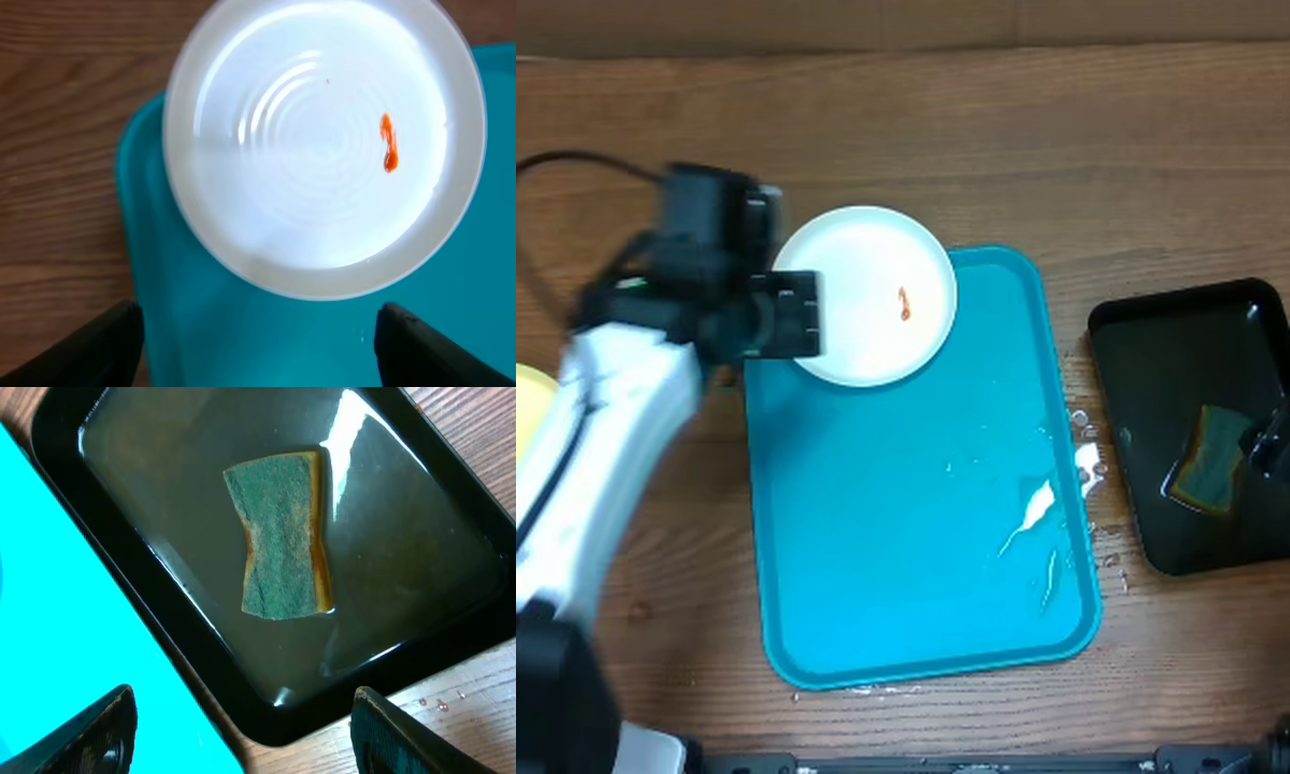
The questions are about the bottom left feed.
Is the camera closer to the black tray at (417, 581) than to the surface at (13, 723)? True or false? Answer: true
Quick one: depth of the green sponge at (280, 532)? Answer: 20.0cm
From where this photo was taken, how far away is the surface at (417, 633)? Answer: 21.1cm
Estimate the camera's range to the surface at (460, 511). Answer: 18.8cm
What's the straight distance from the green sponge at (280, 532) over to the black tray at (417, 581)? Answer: 8.4cm
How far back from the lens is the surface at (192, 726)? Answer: 28.9cm
